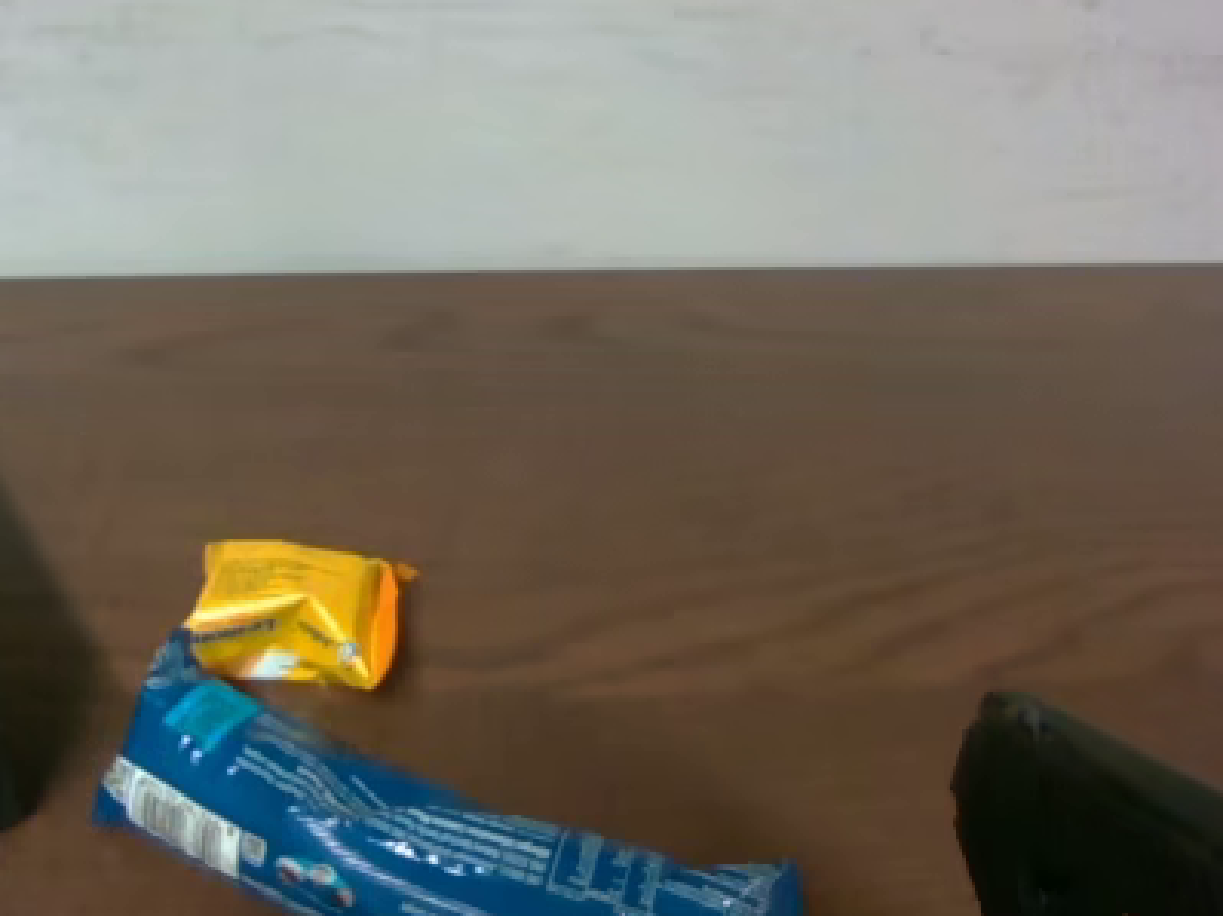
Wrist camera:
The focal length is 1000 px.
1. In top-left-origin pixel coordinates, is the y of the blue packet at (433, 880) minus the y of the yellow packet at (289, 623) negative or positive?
positive
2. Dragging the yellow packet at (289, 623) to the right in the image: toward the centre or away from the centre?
toward the centre
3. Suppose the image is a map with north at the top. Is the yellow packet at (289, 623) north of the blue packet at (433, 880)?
yes
